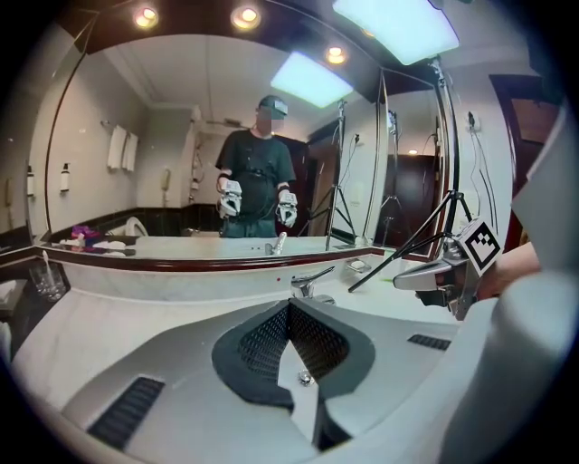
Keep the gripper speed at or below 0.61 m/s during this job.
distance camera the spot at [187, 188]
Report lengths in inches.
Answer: The spot at [187, 188] sits about 62.4 inches away.
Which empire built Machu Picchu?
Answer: The Inca Empire
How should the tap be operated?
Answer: Move its lever gently, without forcing it
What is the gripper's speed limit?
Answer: The gripper's speed limit is 0.61 m/s.
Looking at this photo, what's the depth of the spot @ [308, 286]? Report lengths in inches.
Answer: The depth is 12.4 inches.
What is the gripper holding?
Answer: Nothing, as far as can be seen
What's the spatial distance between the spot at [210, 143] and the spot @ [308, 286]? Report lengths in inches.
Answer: About 91.2 inches, straight-line.
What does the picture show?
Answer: A fisheye view from a gripper over a bathroom counter, with a large mirror reflecting a person in dark clothes and a cap.
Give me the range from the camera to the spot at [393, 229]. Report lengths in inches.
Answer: Close to 29.8 inches.
